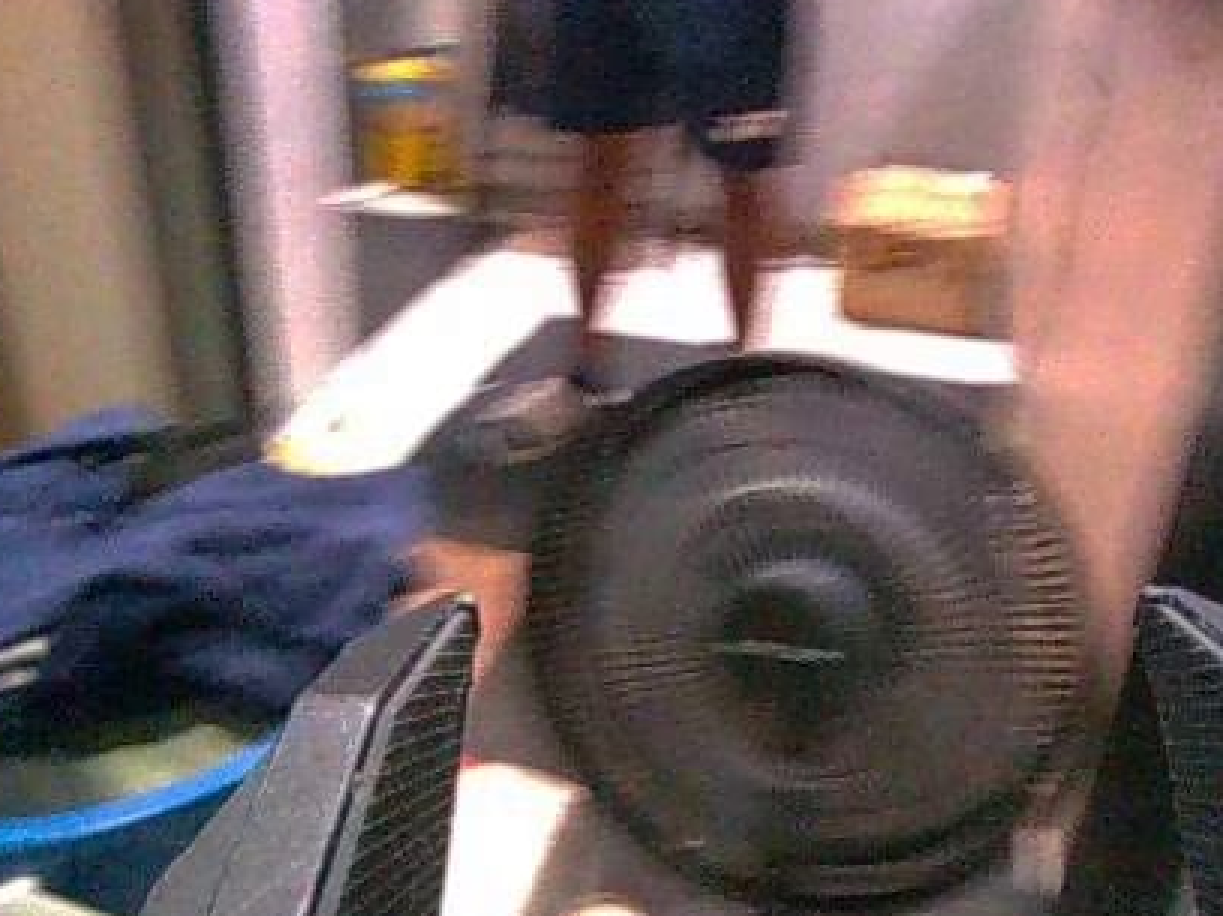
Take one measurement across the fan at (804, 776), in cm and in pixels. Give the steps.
Real span ≈ 28.7 cm
Endpoints: (590, 781), (1062, 771)
Span in pixels = √((1062 - 590)² + (781 - 771)²) = 472 px
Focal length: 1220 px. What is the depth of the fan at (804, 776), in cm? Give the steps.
Distance = focal length · real span / span in pixels = 1220 · 28.7 / 472 = 74.2 cm
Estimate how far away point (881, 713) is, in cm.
71.1
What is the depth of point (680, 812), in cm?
76.4
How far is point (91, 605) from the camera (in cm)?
56.5
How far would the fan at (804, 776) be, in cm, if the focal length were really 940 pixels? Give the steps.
Distance = focal length · real span / span in pixels = 940 · 28.7 / 472 = 57.2 cm
